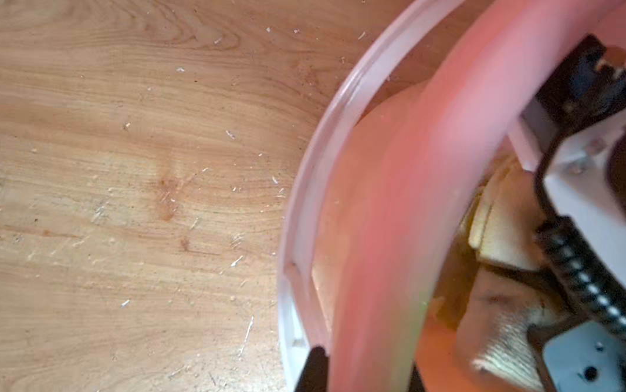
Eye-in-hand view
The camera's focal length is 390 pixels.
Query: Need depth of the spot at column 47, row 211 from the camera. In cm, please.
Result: 25.5cm
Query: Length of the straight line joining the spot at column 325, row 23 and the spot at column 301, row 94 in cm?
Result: 4.9cm
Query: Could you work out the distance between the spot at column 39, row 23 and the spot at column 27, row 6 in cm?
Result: 1.2cm
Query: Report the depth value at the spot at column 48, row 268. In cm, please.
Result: 25.7cm
